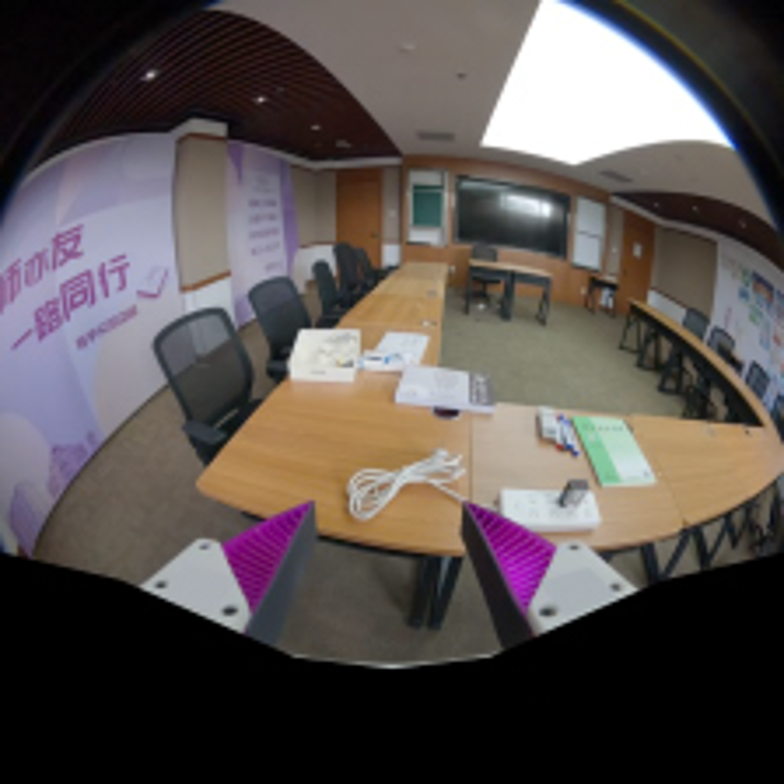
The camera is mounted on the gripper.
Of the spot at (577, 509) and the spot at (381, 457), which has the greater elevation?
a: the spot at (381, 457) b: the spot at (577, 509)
b
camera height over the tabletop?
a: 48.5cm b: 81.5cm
a
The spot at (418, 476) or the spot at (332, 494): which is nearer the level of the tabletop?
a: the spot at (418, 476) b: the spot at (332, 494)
b
